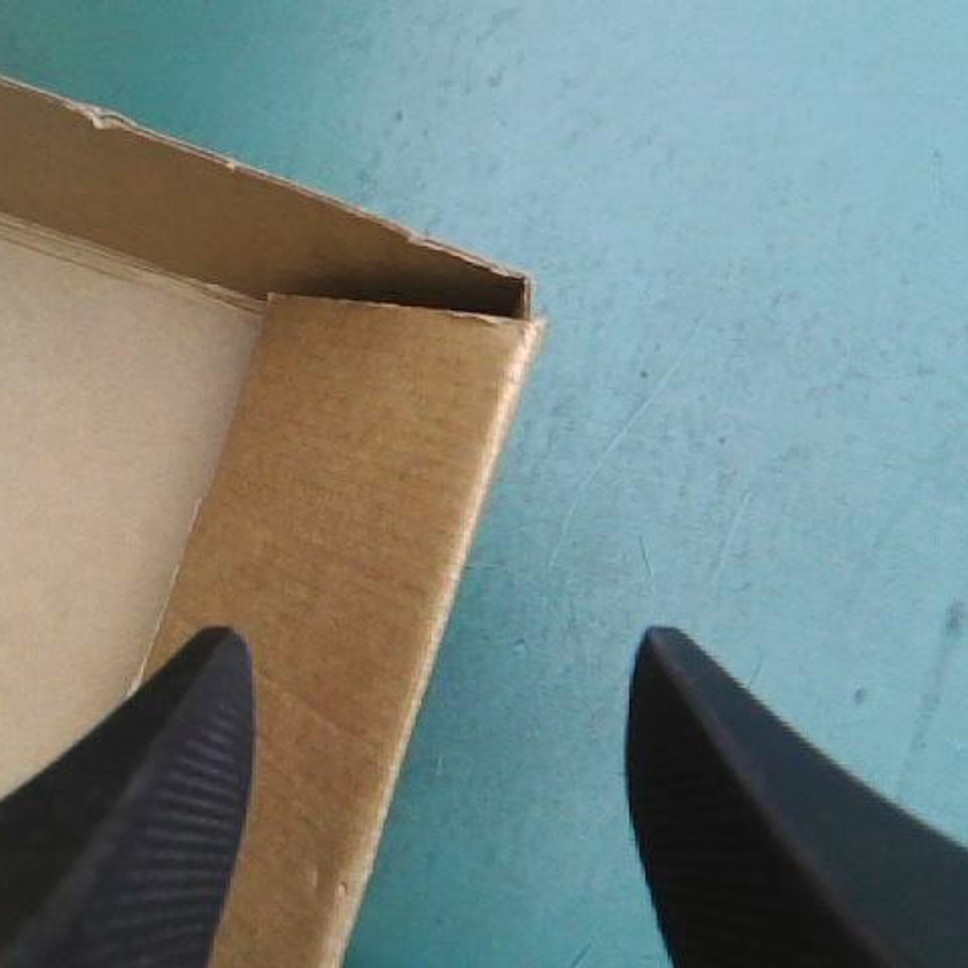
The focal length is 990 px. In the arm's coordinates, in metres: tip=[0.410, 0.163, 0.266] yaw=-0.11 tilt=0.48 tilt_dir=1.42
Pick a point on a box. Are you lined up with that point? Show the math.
Box: at (126, 394)
Spot straight below the gripper: (423, 653)
Offset right in the picture ≈ -0.089 m
Offset up in the picture ≈ 0.065 m
Picture right, in the arm's axes = (cos(yaw), sin(yaw)) = (cos(-0.11), sin(-0.11)) = (0.994, -0.110)
Picture up, in the arm's axes = (-sin(yaw), cos(yaw)) = (0.110, 0.994)
Move = offset right × picture right + offset up × picture up = -0.089 × (0.994, -0.110) + 0.065 × (0.110, 0.994) = (-0.081, 0.074) m
New position = tip + move = (0.410, 0.163) + (-0.081, 0.074) = (0.329, 0.237) m
Distance to move = √((-0.081)² + 0.074²) = 0.110 m
Lined up (within 0.02 m)? 0.110 ≥ 0.02, so no
